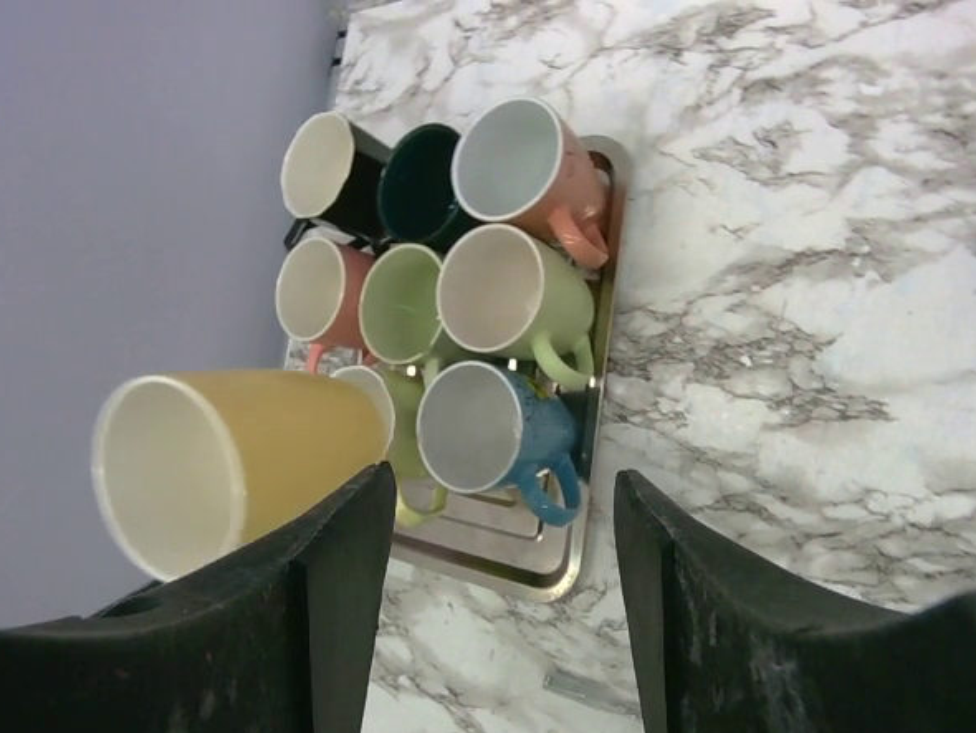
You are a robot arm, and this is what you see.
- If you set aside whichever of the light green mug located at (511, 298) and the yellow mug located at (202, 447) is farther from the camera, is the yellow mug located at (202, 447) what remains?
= yes
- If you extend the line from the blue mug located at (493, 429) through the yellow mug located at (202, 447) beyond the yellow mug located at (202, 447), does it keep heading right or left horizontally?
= left
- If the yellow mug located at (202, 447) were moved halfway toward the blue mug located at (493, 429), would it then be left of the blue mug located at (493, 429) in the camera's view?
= yes
